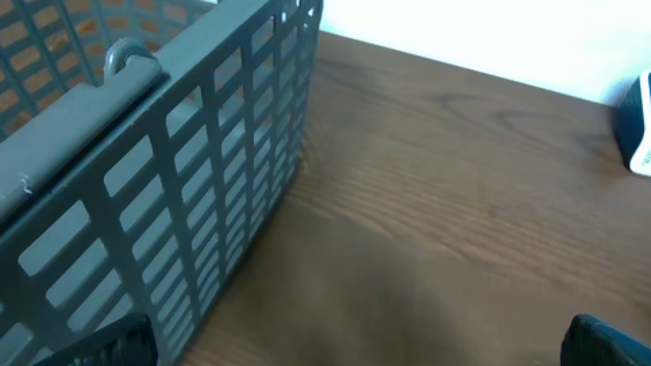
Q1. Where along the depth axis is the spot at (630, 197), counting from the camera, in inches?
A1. 19.2 in

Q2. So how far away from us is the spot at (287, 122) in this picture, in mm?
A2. 337 mm

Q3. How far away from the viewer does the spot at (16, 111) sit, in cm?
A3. 41.3 cm

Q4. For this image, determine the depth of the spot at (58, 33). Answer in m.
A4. 0.429 m

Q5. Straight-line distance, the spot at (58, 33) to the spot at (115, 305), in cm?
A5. 34.3 cm

